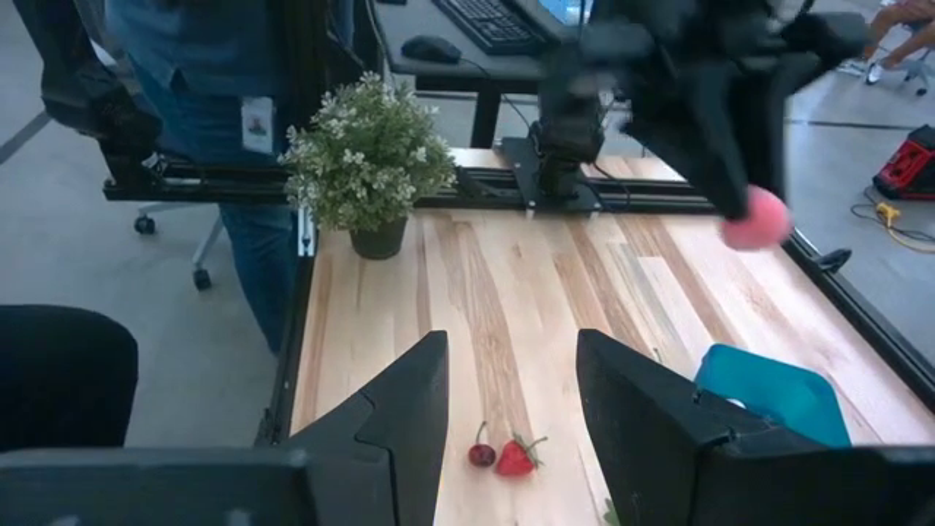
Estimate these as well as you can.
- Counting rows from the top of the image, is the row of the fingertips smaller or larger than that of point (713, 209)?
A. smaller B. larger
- B
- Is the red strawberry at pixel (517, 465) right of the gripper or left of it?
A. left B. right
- B
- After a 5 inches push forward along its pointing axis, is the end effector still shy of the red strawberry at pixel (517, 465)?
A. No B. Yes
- B
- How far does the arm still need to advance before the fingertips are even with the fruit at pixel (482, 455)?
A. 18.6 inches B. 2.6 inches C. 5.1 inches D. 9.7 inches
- D
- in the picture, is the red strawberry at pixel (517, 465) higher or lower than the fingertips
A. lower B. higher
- A
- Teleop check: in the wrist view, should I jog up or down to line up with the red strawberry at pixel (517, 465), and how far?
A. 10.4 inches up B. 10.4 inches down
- B
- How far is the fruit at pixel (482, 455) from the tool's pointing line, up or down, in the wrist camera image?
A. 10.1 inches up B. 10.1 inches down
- B
